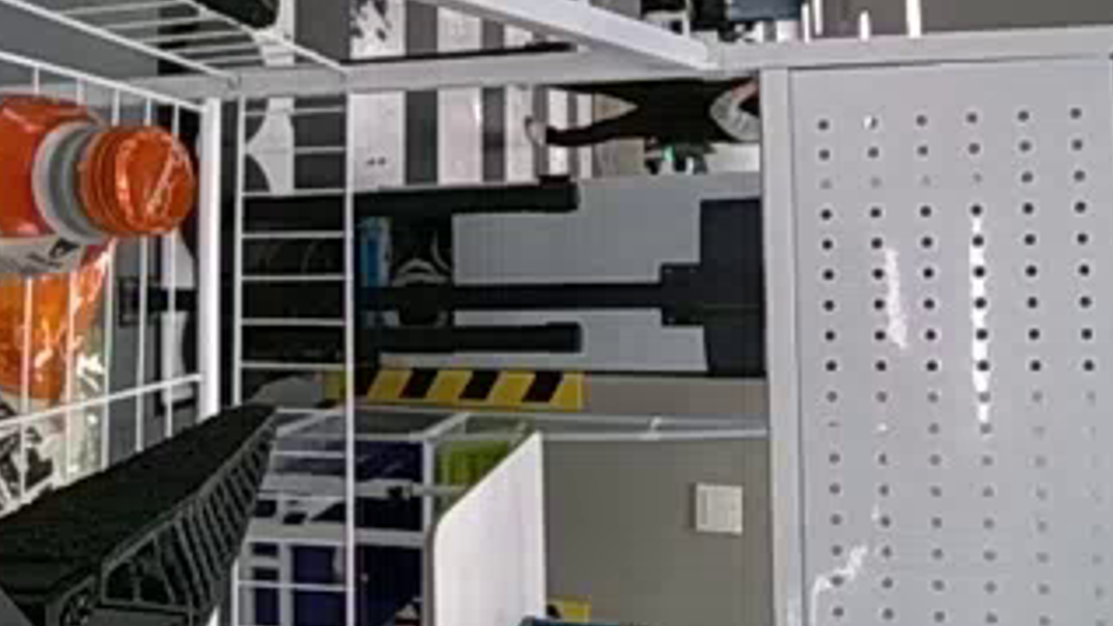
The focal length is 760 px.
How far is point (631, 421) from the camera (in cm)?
206.6
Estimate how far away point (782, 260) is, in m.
0.41
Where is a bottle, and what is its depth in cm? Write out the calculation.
Pixel: (64, 183)
Edge pixels: (70, 103), (70, 271)
Apparent size = 271 - 103 = 168 px
Real size ~ 5.9 cm
Depth = focal length * real size / apparent size = 760 * 5.9 / 168 = 26.7 cm
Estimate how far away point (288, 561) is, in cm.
167.5
